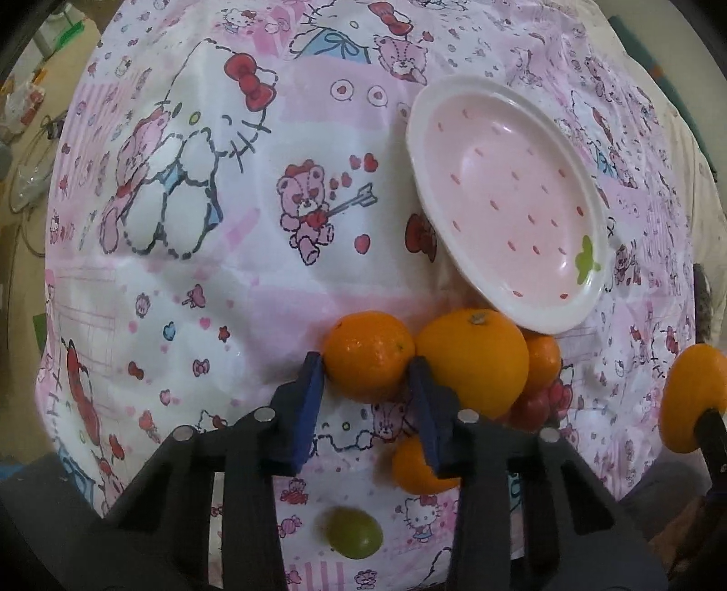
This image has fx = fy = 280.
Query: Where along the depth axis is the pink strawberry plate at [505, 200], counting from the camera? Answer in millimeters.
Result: 179 millimeters
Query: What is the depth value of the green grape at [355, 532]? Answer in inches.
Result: 4.2 inches
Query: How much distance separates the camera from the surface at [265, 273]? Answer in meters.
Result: 0.119 meters
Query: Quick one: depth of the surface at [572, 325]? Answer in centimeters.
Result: 14.9 centimeters
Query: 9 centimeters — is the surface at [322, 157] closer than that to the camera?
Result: no
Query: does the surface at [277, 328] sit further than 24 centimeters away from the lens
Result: no
